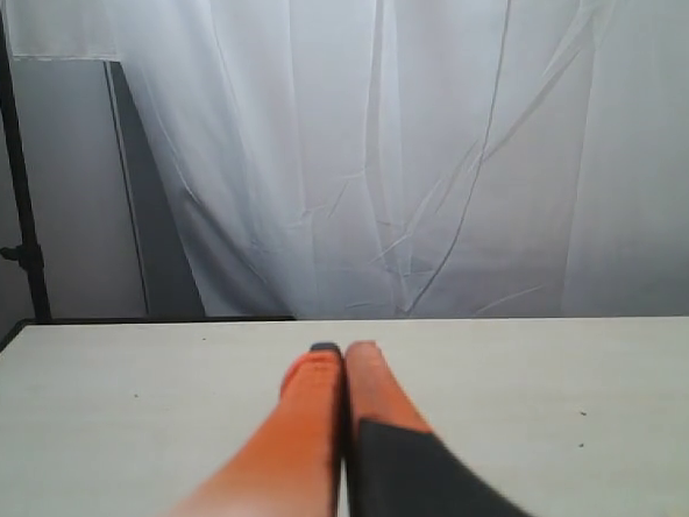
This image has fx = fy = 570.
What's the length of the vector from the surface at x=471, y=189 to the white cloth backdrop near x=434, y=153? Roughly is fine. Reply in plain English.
roughly 81 mm

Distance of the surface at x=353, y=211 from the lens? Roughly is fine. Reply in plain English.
890 mm, roughly.

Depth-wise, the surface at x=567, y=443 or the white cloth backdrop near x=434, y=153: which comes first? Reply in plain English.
The surface at x=567, y=443, I think.

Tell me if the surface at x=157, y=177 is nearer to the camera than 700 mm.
nope

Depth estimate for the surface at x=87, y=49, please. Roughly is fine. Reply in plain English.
I'd estimate 847 mm.

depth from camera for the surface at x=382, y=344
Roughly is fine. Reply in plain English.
Approximately 748 mm.

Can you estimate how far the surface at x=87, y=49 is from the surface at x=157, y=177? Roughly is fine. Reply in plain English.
234 mm or so.

